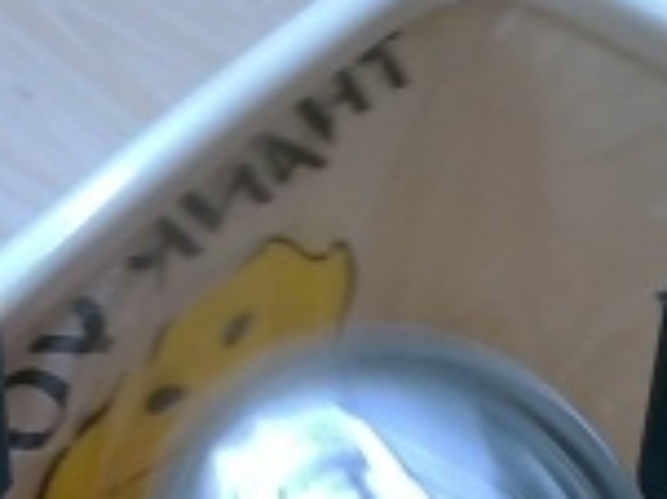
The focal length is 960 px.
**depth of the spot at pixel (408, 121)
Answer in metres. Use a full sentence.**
In camera coordinates, the spot at pixel (408, 121) has a depth of 0.186 metres.

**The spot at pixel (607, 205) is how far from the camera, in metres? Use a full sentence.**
The camera sees the spot at pixel (607, 205) at a depth of 0.182 metres.

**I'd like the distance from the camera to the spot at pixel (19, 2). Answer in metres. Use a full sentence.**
The spot at pixel (19, 2) has a depth from the camera of 0.368 metres.

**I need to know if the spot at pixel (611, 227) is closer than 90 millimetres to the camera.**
no

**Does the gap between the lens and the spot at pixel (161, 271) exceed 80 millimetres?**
yes

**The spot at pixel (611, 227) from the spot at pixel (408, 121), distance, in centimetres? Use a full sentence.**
As the crow flies, the spot at pixel (611, 227) to the spot at pixel (408, 121) is 4.3 centimetres.

